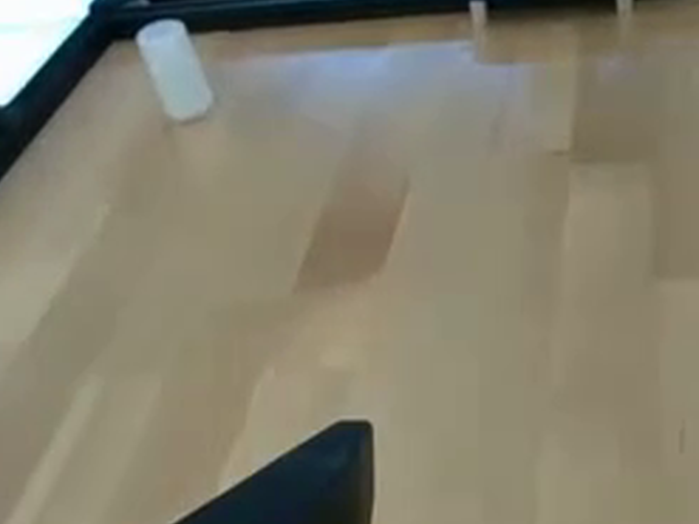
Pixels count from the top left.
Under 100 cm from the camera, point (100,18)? yep
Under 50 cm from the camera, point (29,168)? nope
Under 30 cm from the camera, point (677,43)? nope
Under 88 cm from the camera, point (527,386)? yep
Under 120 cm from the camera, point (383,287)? yep
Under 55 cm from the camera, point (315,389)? yep
